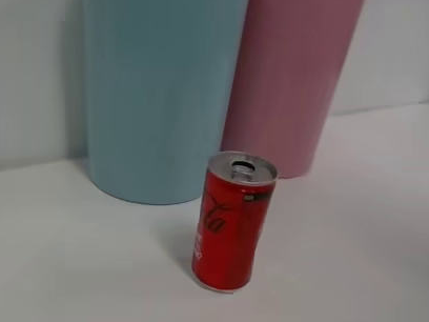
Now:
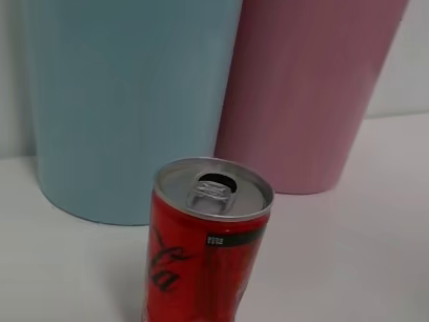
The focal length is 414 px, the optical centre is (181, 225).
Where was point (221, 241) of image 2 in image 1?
[252, 197]
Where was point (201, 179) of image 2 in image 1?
[233, 164]
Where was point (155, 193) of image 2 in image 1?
[209, 171]
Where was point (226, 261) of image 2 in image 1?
[253, 210]
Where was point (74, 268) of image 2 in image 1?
[134, 234]
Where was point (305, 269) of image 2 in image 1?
[292, 228]
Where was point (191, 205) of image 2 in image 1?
[232, 178]
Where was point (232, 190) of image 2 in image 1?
[253, 170]
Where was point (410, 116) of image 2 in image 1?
[365, 113]
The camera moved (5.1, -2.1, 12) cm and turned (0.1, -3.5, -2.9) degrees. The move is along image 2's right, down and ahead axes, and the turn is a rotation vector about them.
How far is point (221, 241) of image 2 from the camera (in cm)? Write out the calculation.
Match in image 1: (252, 197)
Lens distortion: small
Corrected for the turn = (252, 197) rotated by (-0.1, 3.5, 2.9) degrees = (280, 202)
Disparity in x = 280 - 221 = 59 px
Pixels from centre = 280 - 181 = 99 px
Depth = (focal length * move right - pixels from centre * move ahead) / disparity = (414 * 5.1 - 99 * 12) / 59 = (2111.4 - 1188) / 59 = 923.4 / 59 = 15.7 cm
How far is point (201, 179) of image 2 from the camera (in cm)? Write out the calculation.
Match in image 1: (233, 164)
Lens distortion: small
Corrected for the turn = (233, 164) rotated by (-0.1, 3.5, 2.9) degrees = (262, 168)
Disparity in x = 262 - 201 = 61 px
Pixels from centre = 262 - 181 = 81 px
Depth = (focal length * move right - pixels from centre * move ahead) / disparity = (414 * 5.1 - 81 * 12) / 61 = (2111.4 - 972) / 61 = 1139.4 / 61 = 18.7 cm
